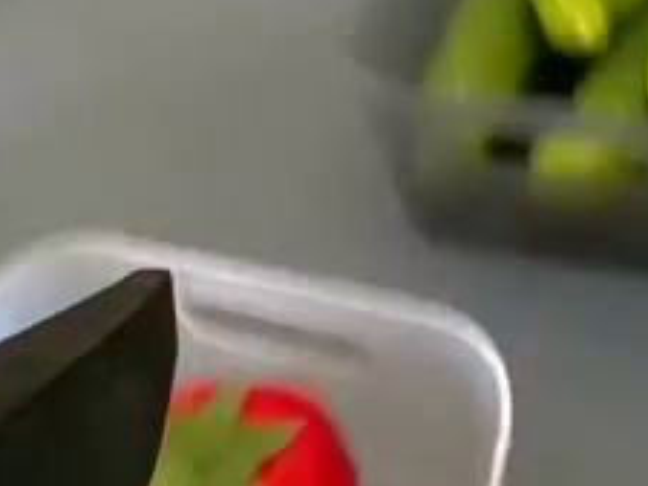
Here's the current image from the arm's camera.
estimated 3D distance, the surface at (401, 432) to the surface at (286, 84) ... 17.6 centimeters
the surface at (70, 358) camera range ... 8.5 centimeters
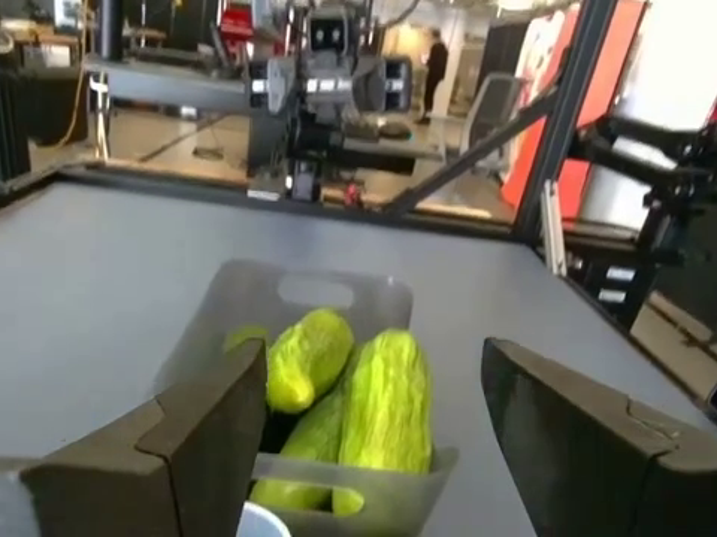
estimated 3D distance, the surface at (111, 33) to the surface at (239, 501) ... 117.7 centimeters
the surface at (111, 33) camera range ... 99.9 centimeters
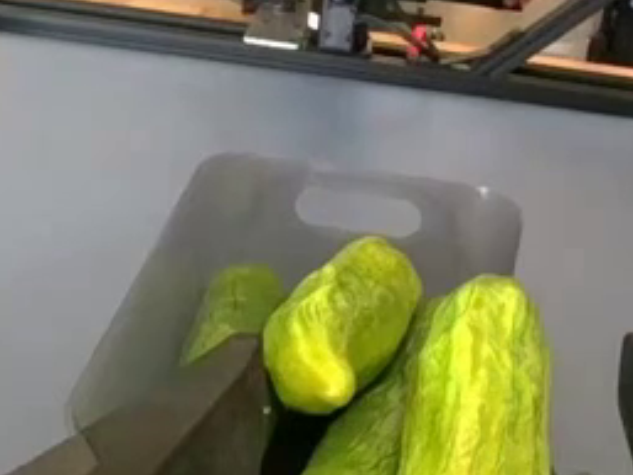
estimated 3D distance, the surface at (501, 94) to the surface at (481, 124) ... 8.1 centimeters
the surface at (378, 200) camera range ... 37.2 centimeters
